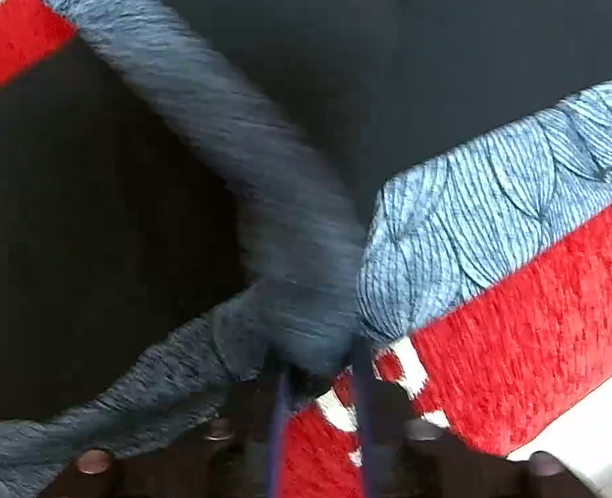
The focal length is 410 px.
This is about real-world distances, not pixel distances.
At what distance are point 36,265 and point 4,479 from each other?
86mm

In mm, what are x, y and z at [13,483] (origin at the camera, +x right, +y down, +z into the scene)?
(-111, 87, 106)

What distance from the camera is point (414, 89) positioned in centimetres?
12.8

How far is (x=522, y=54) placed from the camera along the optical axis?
5.37 inches

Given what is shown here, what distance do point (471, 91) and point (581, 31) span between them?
0.084 meters

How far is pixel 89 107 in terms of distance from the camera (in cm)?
14.2

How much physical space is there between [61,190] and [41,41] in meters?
0.092

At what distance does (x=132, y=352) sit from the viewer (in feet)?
0.432

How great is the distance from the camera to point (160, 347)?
13.2 centimetres

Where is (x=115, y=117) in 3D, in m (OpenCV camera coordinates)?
(-0.074, -0.050, 0.141)

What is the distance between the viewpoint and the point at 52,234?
0.136 meters

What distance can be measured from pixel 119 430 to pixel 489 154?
15.7 centimetres

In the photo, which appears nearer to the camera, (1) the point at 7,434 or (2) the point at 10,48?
(1) the point at 7,434

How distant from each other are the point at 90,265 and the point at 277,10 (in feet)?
0.361

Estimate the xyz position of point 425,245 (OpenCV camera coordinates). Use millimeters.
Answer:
(37, -1, 125)

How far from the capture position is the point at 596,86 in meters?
0.138

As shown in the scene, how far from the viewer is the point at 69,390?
12.9cm

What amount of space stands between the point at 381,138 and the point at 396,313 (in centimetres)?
5.5

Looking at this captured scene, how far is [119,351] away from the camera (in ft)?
0.432
